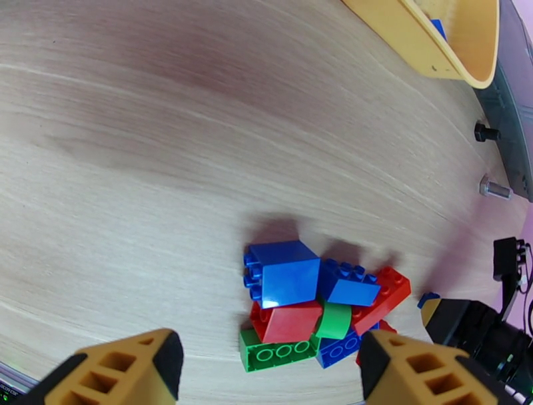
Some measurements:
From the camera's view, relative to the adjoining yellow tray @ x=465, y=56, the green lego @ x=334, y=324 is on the left.
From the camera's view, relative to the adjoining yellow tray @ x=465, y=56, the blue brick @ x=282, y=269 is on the left.
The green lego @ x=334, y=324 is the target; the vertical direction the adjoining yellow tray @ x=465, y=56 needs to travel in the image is down.
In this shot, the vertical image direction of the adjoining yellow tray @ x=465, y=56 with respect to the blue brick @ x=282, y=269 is up.
